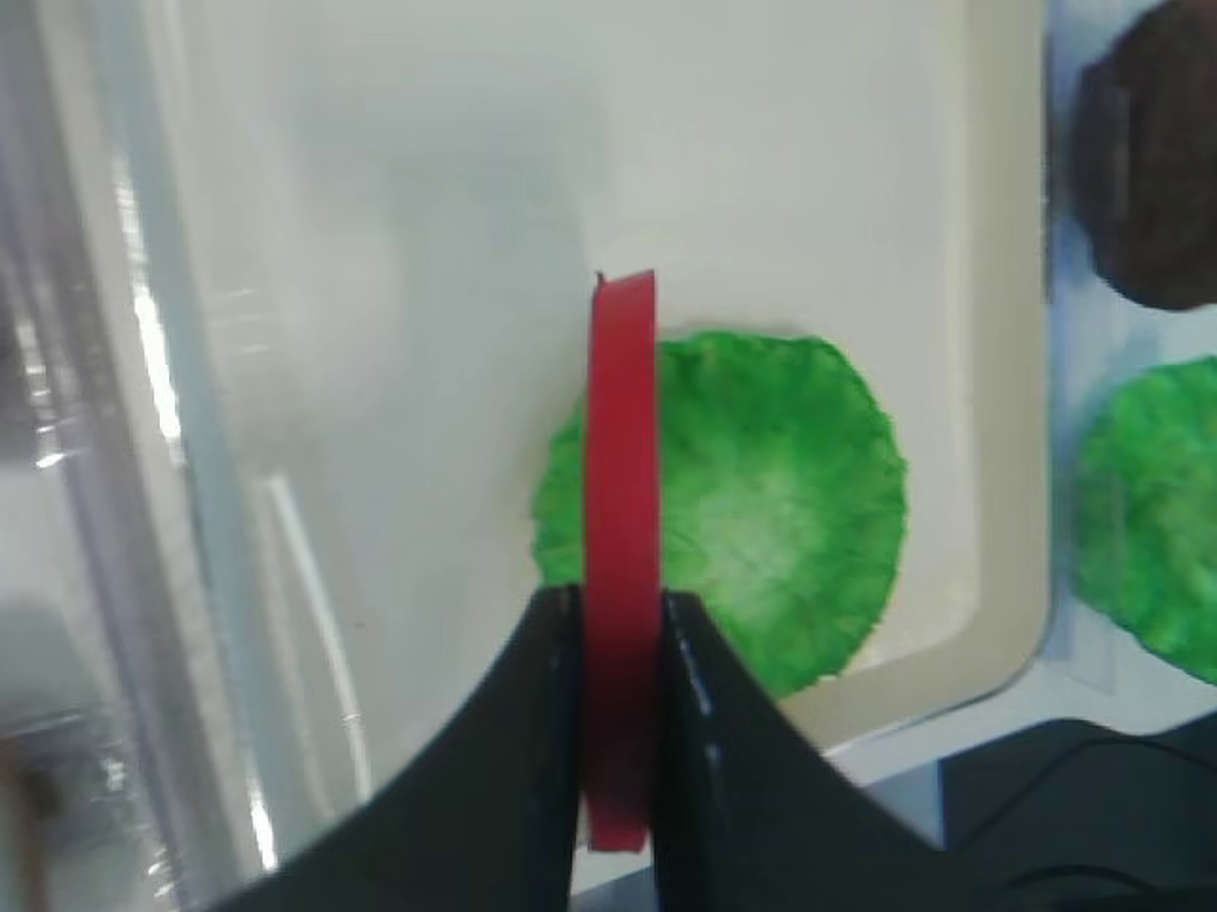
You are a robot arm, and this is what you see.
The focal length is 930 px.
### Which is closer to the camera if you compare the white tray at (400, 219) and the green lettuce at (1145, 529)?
white tray

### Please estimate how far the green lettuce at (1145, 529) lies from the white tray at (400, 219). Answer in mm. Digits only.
269

